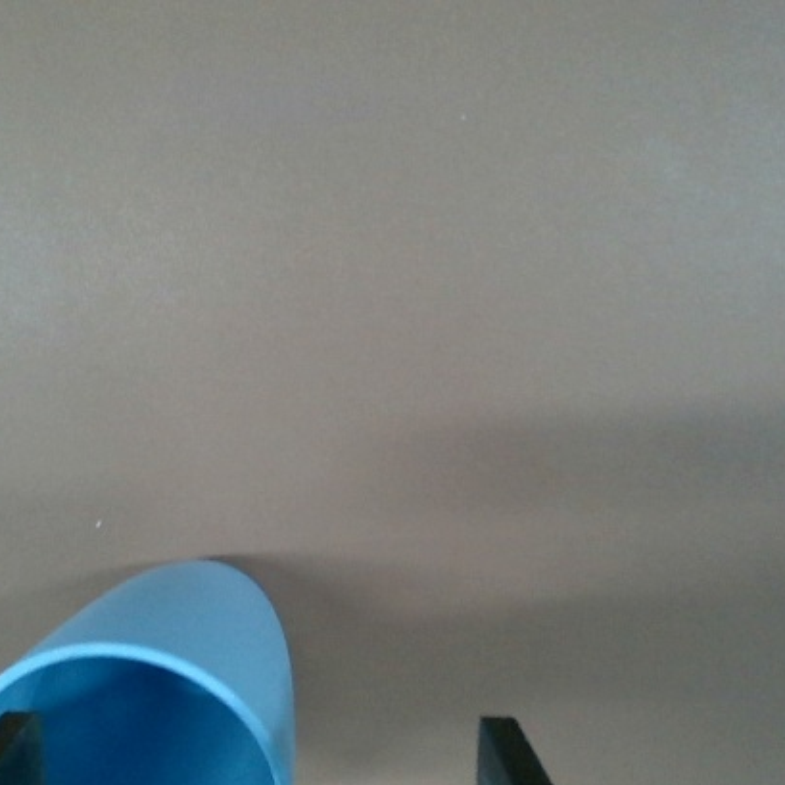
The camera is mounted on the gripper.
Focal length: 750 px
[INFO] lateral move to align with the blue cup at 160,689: left 4 centimetres
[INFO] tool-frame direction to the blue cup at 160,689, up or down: down
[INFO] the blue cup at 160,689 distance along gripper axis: 10 centimetres
